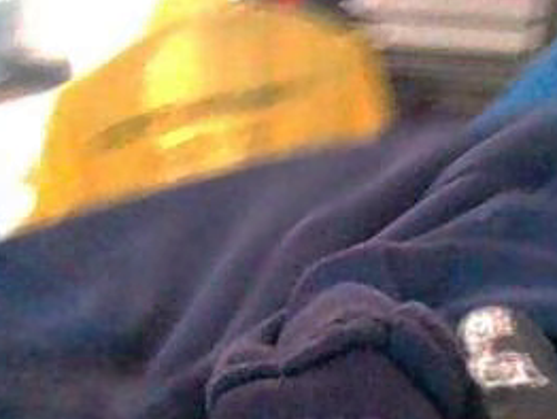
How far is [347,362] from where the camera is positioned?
7.3 cm

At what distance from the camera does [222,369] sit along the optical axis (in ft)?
0.262

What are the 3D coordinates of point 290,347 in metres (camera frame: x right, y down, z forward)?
(0.001, 0.012, 0.076)

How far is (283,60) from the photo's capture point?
922mm

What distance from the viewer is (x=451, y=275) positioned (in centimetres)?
11.3

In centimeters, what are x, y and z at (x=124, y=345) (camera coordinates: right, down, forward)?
(-2.4, 2.1, 13.4)

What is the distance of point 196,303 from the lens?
0.137m

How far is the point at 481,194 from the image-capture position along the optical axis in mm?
126

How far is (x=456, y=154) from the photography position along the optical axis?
0.142 m

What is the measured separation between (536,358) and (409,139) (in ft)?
0.280

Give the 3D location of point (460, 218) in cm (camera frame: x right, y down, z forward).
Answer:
(2.6, 0.1, 12.2)

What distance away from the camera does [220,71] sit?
87.4 centimetres

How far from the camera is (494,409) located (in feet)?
0.220

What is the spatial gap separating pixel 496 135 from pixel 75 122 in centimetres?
70.2

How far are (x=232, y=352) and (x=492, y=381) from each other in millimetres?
25
